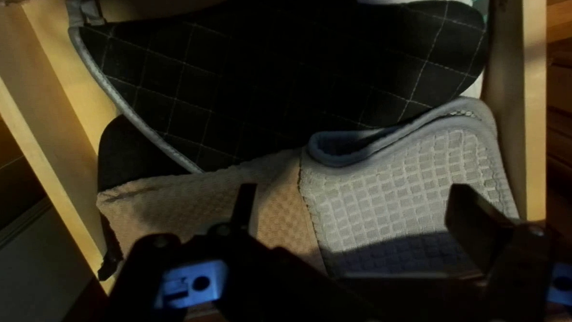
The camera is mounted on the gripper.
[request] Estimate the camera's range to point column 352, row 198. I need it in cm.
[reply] 36 centimeters
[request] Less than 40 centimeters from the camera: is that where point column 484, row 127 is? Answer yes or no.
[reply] yes
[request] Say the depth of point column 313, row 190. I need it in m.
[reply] 0.35 meters
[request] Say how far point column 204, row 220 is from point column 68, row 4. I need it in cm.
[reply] 23 centimeters
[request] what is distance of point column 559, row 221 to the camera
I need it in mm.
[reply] 336 millimeters
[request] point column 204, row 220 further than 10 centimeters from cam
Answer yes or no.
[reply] yes
